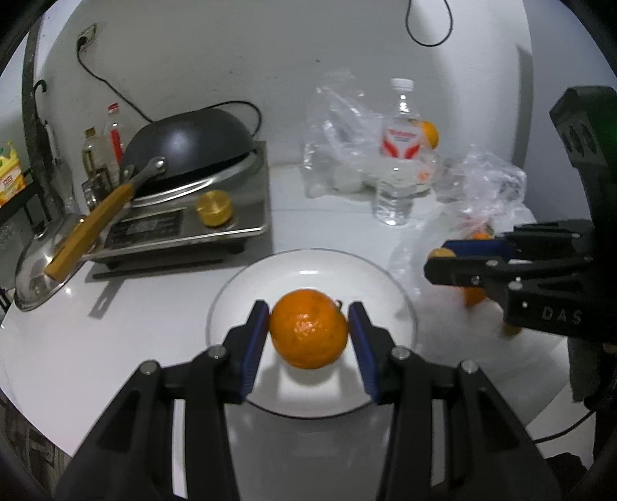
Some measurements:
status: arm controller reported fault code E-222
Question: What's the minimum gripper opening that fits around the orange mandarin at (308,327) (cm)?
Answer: 3.8 cm

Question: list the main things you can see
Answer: orange fruit, plate, wok, cooktop, bottles, plastic bags, pot lid, robot arm

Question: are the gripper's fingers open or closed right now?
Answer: partly open, around an orange fruit

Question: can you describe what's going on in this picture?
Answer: a gripper is holding an orange fruit over a white plate on a white table. behind it there's a dark wok with a wooden handle on a cooktop, plus a clear bottle and some plastic bags. another black robot arm reaches in from the right.

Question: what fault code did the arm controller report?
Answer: E-222

